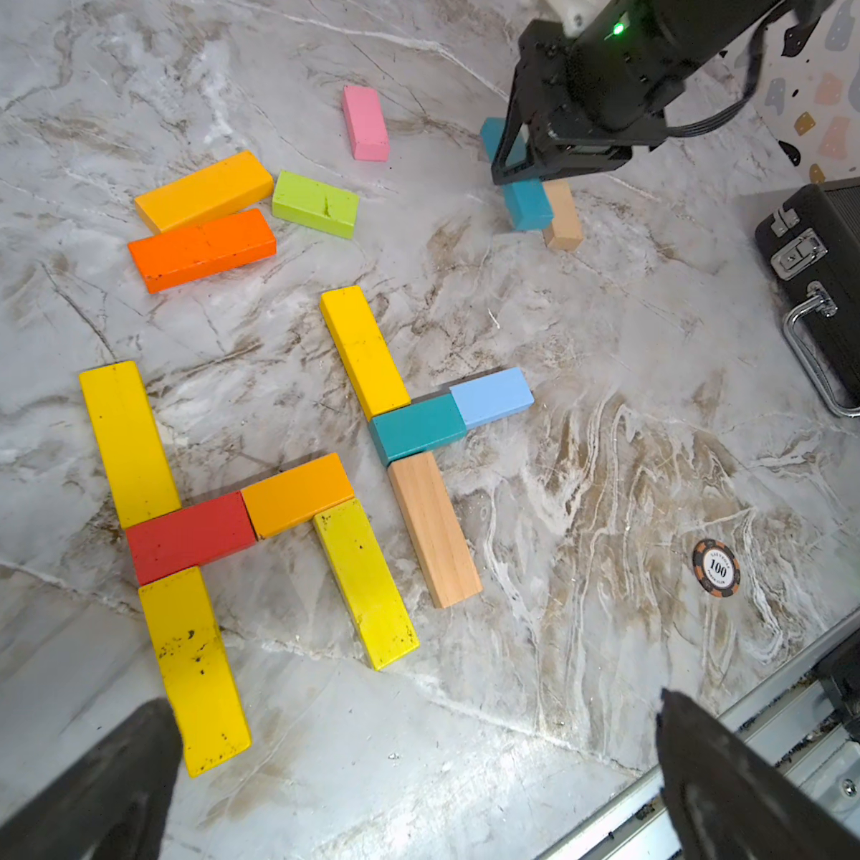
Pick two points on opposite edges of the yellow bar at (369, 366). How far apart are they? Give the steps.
True span ≈ 9.0 cm
Endpoints: (337, 289), (389, 411)
Span in pixels = √((389 - 337)² + (411 - 289)²) = 133 px
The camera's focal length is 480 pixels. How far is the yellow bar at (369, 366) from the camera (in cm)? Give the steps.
Distance from the camera = focal length · true span / span in pixels = 480 · 9.0 / 133 = 32.5 cm
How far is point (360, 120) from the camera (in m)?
0.395
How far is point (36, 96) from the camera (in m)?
0.339
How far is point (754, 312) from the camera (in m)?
0.472
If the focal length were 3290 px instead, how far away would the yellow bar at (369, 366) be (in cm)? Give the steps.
Distance from the camera = focal length · true span / span in pixels = 3290 · 9.0 / 133 = 222.6 cm
